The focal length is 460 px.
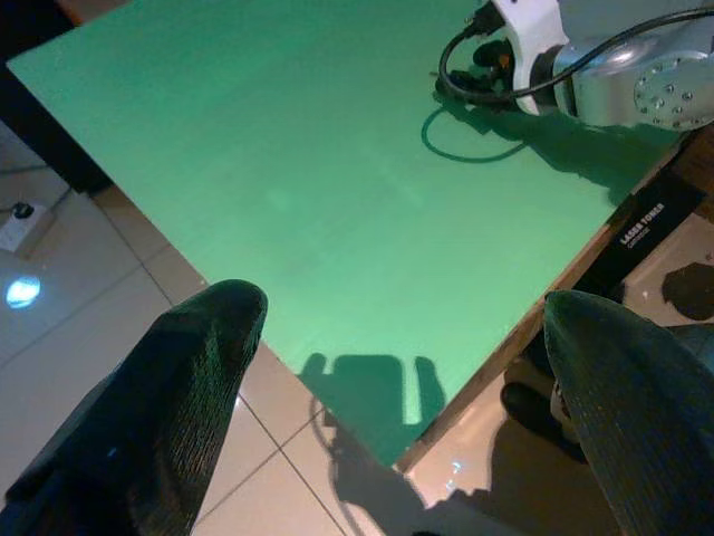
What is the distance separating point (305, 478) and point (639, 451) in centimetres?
80.4

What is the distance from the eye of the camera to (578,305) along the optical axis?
91 millimetres

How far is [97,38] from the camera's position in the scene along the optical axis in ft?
1.688

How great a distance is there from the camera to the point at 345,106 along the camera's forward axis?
1.474ft

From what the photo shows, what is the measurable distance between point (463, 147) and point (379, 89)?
0.361 feet

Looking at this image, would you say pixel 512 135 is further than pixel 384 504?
No

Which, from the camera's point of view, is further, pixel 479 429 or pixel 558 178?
pixel 479 429

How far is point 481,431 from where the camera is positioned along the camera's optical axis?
2.622 feet

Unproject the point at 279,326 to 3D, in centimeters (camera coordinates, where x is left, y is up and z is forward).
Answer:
(6.2, -4.1, 34.4)

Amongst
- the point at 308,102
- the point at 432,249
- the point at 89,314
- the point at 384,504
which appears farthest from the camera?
the point at 89,314

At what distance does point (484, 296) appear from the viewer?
352 millimetres

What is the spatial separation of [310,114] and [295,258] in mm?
163

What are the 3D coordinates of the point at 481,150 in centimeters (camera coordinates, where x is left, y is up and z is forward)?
(-11.0, 11.2, 41.7)

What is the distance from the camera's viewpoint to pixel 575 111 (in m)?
0.342

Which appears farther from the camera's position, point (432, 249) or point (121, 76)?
point (121, 76)

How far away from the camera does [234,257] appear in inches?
14.69

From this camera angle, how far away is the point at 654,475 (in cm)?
6.5

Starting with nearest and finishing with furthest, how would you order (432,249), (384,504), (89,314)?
(432,249) < (384,504) < (89,314)

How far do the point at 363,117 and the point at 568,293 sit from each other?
1.249 ft

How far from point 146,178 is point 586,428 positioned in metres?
0.424

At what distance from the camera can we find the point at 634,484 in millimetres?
69

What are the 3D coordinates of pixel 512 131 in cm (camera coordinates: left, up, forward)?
(-14.2, 13.2, 42.6)

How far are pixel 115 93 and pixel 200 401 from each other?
50.4 cm
